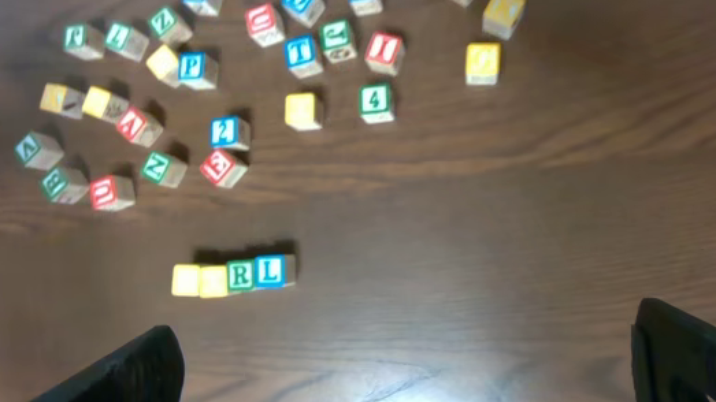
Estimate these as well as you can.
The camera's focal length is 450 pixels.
Shift the hand to face the cube at [504, 10]: how much over and up or down? Answer in a sentence.
Answer: To aim the arm at the cube at [504, 10], jog it 0.106 metres right and 0.049 metres up.
How far does the camera sit from the yellow block at [185, 271]? Answer in a sentence.
Answer: From the viewpoint of this photo, the yellow block at [185, 271] is 0.454 metres away.
how far ahead along the gripper direction is the cube at [504, 10]
Answer in a sentence.
Answer: The remaining forward travel before the fingers are even with the cube at [504, 10] is 0.394 metres.
